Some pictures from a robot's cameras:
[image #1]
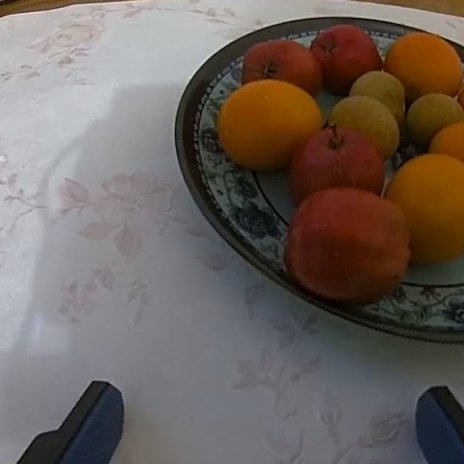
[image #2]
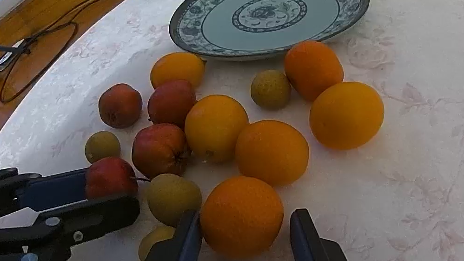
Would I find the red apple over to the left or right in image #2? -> left
